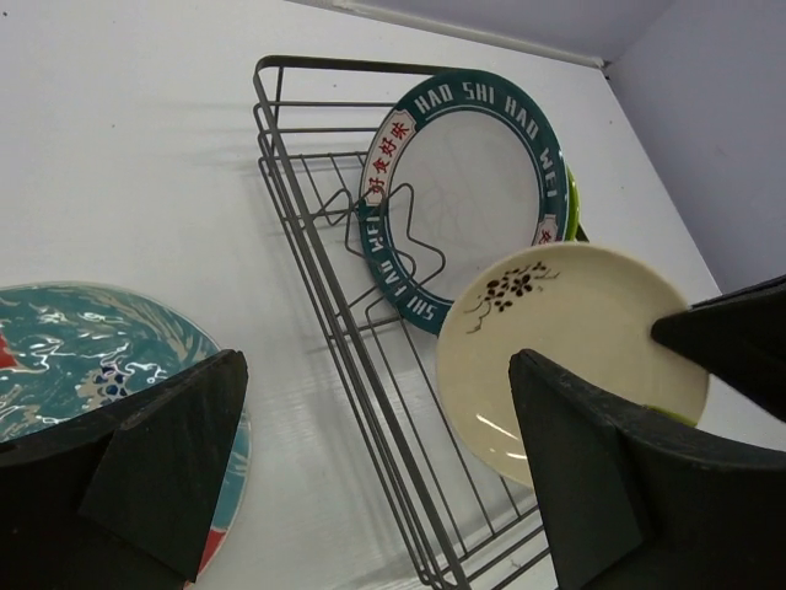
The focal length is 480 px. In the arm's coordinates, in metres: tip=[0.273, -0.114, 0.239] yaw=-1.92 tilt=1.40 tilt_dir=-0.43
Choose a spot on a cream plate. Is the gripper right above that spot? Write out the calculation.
Cream plate: at (582, 304)
Where the gripper would land: (253, 462)
Offset right in the image ≈ 0.152 m
Offset up in the image ≈ 0.076 m
Image right, in the arm's axes = (cos(yaw), sin(yaw)) = (cos(-1.92), sin(-1.92)) = (-0.342, -0.940)
Image up, in the arm's axes = (-sin(yaw), cos(yaw)) = (0.940, -0.342)
Move = offset right × image right + offset up × image up = 0.152 × (-0.342, -0.940) + 0.076 × (0.940, -0.342) = (0.019, -0.169) m
Goal = tip + move = (0.273, -0.114) + (0.019, -0.169) = (0.292, -0.283) m
Length of the move = √(0.019² + (-0.169)²) = 0.170 m
Lined up (within 0.02 m)? 0.170 ≥ 0.02, so no
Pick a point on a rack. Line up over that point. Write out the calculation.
Rack: at (470, 527)
Where the gripper would land: (253, 462)
Offset right in the image ≈ 0.178 m
Offset up in the image ≈ -0.035 m
Image right, in the arm's axes = (cos(yaw), sin(yaw)) = (cos(-1.92), sin(-1.92)) = (-0.342, -0.940)
Image up, in the arm's axes = (-sin(yaw), cos(yaw)) = (0.940, -0.342)
Move = offset right × image right + offset up × image up = 0.178 × (-0.342, -0.940) + (-0.035) × (0.940, -0.342) = (-0.094, -0.155) m
Goal = tip + move = (0.273, -0.114) + (-0.094, -0.155) = (0.179, -0.269) m
Length of the move = √((-0.094)² + (-0.155)²) = 0.181 m
Already lined up (within 0.02 m)? 0.181 ≥ 0.02, so no
